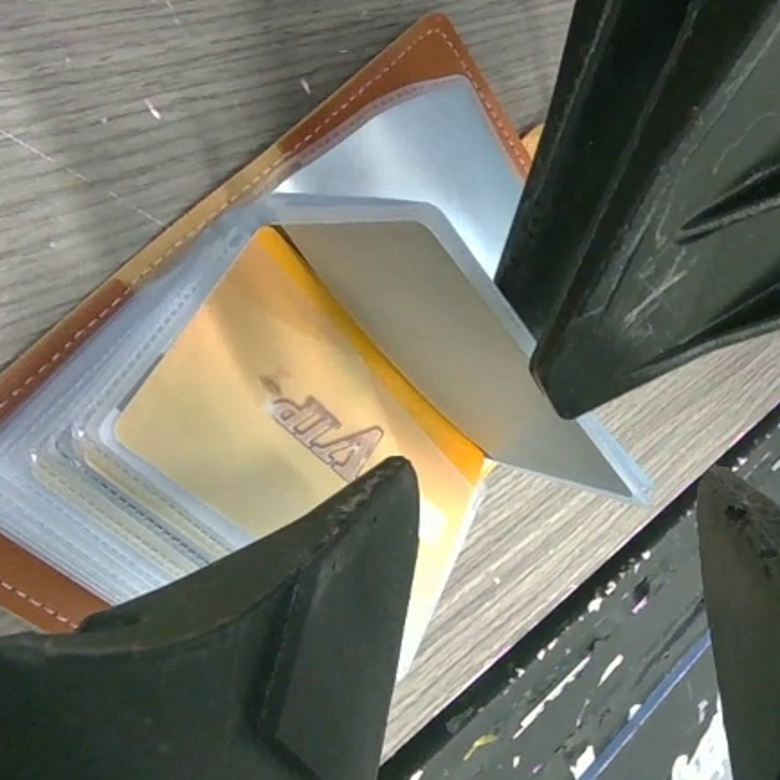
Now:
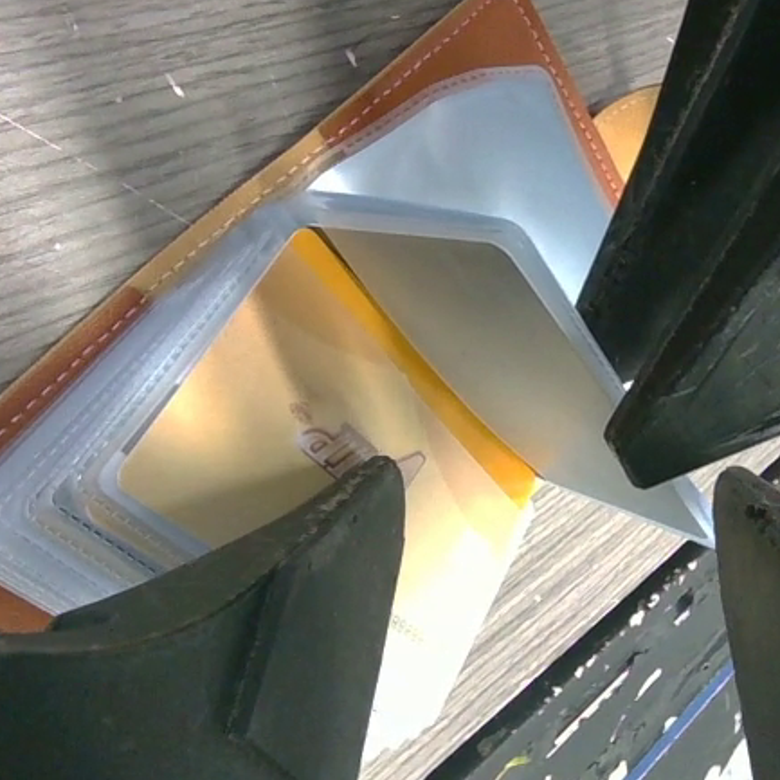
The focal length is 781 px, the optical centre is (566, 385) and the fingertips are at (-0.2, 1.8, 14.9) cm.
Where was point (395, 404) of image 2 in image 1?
[353, 382]
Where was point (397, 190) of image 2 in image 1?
[341, 187]
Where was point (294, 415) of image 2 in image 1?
[265, 386]
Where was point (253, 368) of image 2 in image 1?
[227, 345]
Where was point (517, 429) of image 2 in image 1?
[464, 410]
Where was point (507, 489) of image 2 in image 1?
[460, 468]
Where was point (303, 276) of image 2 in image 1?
[267, 268]
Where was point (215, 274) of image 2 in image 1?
[190, 265]
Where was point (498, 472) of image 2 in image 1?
[450, 451]
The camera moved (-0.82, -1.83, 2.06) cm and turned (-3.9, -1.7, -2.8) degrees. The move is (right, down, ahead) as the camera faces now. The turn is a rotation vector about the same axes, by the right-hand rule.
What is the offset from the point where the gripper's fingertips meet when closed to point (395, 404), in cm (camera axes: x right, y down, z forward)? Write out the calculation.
Same point in image 1: (353, 382)
Lens distortion: small
Corrected for the turn = (353, 382) rotated by (3.9, 1.7, 2.8) degrees = (379, 319)
Parallax in y = 319 − 404 = -85 px
Pixels from centre = 319 − 385 = -66 px
Depth = (focal length × move down − pixels from centre × move ahead) / parallax = (781 × (-1.83) − (-66) × 2.06) / (-85) = (-1429.23 − (-135.96)) / (-85) = -1293.27 / (-85) = 15.2 cm
Right of the camera = (x − centre x) × depth / focal length = (395 − 566) × 15.2 / 781 = -3.3 cm
Down from the camera = (y − centre y) × depth / focal length = (404 − 385) × 15.2 / 781 = 0.4 cm
Offset = (right, down, depth) − fingertips = (-3.3, 0.4, 15.2) − (-0.2, 1.8, 14.9) = (-3.1, -1.4, 0.3) cm
Would closing now pinch that exact spot? maybe
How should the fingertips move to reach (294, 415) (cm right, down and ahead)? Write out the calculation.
Same point in image 1: (265, 386)
Lens distortion: small
Corrected for the turn = (265, 386) rotated by (3.9, 1.7, 2.8) degrees = (292, 319)
Parallax in y = 319 − 415 = -96 px
Pixels from centre = 319 − 385 = -66 px
Depth = (focal length × move down − pixels from centre × move ahead) / parallax = (781 × (-1.83) − (-66) × 2.06) / (-96) = (-1429.23 − (-135.96)) / (-96) = -1293.27 / (-96) = 13.5 cm
Right of the camera = (x − centre x) × depth / focal length = (294 − 566) × 13.5 / 781 = -4.7 cm
Down from the camera = (y − centre y) × depth / focal length = (415 − 385) × 13.5 / 781 = 0.5 cm
Offset = (right, down, depth) − fingertips = (-4.7, 0.5, 13.5) − (-0.2, 1.8, 14.9) = (-4.5, -1.3, -1.4) cm
Would closing now pinch that exact spot? no
